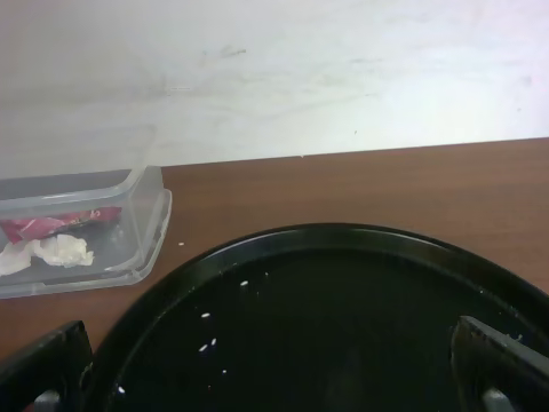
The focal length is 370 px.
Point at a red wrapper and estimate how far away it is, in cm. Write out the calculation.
Position in the image: (24, 229)
Edges: (3, 232), (116, 218)
Apparent span = √((116 − 3)² + (232 − 218)²) = 114 px
Actual span ≈ 11.6 cm
Depth = focal length × actual span / apparent span = 370 × 11.6 / 114 = 37.6 cm
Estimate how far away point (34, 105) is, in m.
0.565
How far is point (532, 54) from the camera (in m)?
0.549
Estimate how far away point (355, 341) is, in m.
0.293
